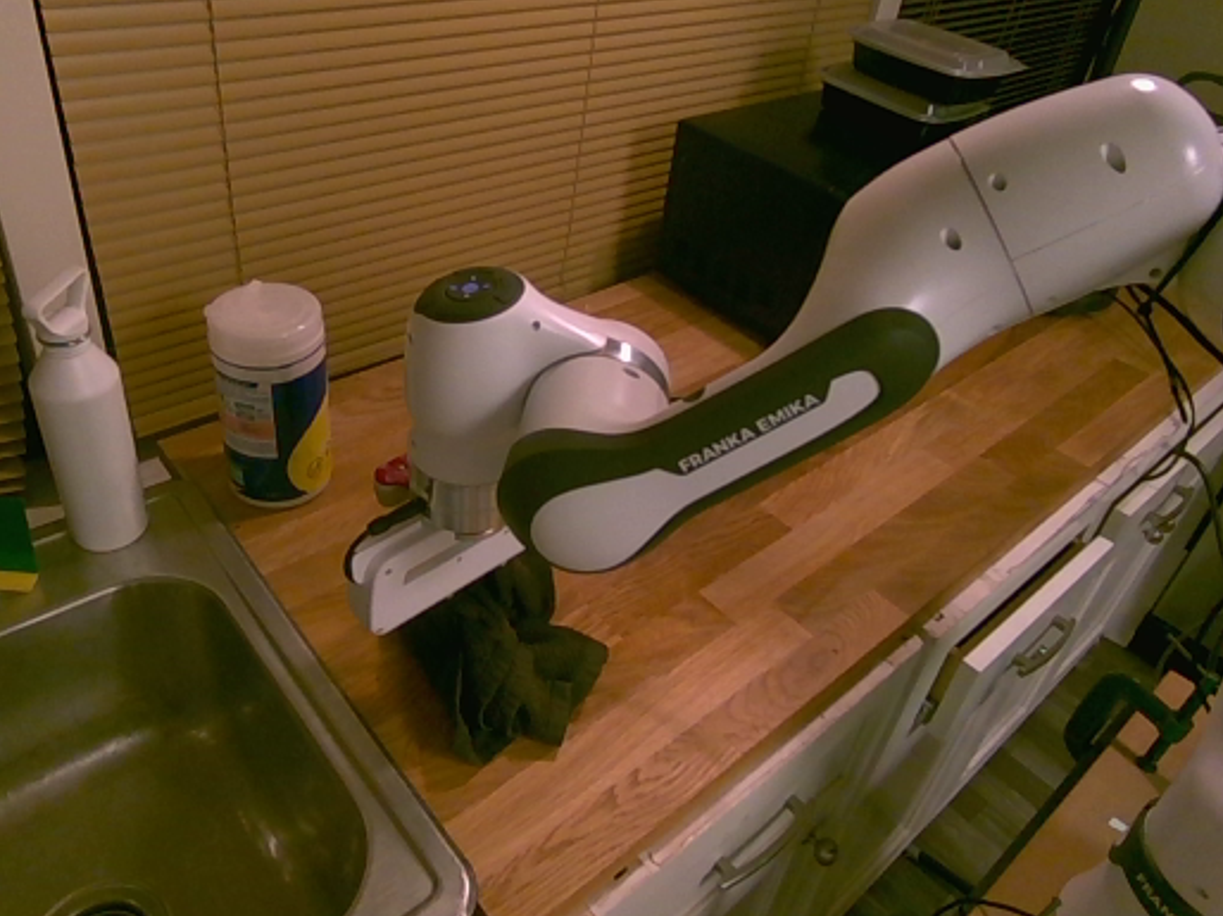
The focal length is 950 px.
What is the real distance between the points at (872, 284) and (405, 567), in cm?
36.9
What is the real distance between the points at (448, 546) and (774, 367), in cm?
30.2
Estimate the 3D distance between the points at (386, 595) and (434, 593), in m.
0.05
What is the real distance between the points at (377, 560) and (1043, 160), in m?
0.47
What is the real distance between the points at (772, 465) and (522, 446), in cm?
14.3
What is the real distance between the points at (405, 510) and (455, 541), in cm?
5.4
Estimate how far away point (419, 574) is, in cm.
68.4
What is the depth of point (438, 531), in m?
0.68
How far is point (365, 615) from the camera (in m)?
0.68
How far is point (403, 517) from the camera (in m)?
0.66
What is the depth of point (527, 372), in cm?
60.8
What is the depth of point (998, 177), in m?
0.48
